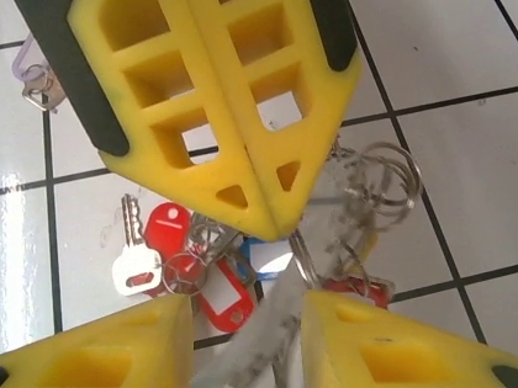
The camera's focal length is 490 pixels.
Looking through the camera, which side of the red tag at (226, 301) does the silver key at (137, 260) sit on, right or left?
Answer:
left
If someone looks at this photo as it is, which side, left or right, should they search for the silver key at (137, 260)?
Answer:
left
